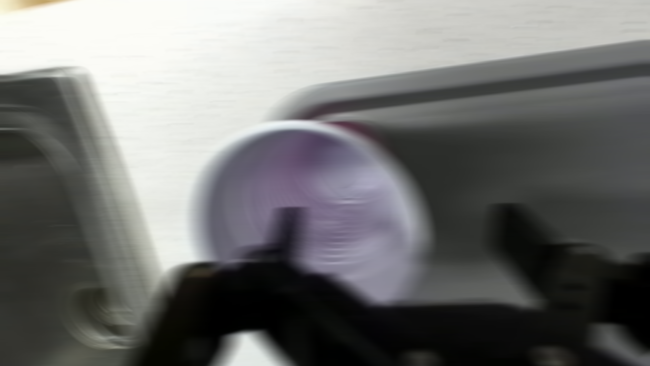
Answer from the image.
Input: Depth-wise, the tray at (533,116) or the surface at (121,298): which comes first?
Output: The tray at (533,116)
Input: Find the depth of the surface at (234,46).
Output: 24.8 cm
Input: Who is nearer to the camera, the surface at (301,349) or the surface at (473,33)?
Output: The surface at (301,349)
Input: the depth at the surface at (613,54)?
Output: 20.8 cm
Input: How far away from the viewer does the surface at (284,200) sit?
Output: 22.6 cm
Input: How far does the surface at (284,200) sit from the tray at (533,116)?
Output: 15.9 cm
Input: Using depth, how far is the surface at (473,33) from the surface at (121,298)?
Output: 34.8 cm
